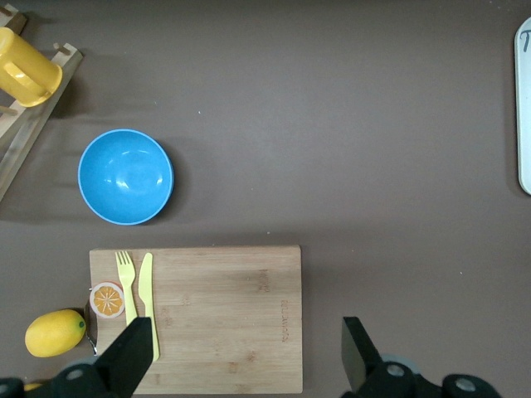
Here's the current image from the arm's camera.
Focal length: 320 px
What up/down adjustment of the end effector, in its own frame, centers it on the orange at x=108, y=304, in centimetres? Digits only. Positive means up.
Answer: -12.5
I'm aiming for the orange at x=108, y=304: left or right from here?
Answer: left
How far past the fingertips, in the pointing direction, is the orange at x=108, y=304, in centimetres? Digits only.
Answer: 32.2
